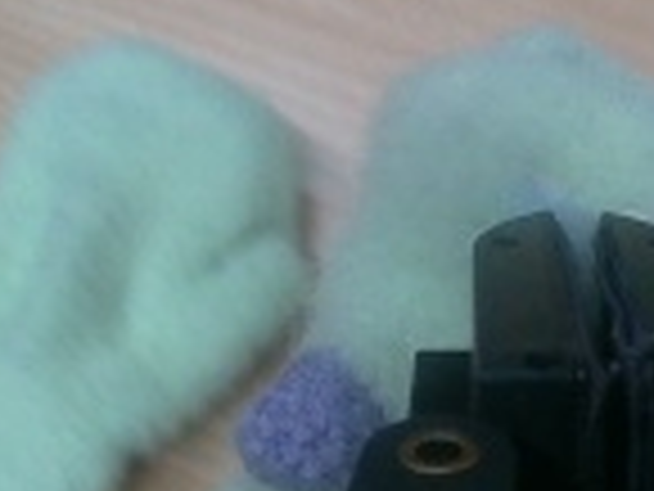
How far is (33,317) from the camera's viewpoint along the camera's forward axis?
0.198m

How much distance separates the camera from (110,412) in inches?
7.40

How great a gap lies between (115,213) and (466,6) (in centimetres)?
10.7

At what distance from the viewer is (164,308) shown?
0.197 m

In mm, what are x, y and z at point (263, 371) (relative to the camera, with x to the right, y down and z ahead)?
(-12, 26, 209)

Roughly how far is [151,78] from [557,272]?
14.5 cm

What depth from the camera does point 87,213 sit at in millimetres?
206

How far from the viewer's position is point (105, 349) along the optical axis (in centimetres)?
19.5

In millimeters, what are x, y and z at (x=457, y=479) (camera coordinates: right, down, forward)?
(9, 16, 66)

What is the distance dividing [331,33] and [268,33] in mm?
16

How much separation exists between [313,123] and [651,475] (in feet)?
0.578

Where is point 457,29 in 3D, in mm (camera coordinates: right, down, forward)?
(34, -55, 248)

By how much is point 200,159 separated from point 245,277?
2.7cm

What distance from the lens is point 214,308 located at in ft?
0.637

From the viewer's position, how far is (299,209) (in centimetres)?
22.7

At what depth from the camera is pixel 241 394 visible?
0.207m

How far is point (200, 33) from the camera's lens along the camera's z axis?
258 millimetres
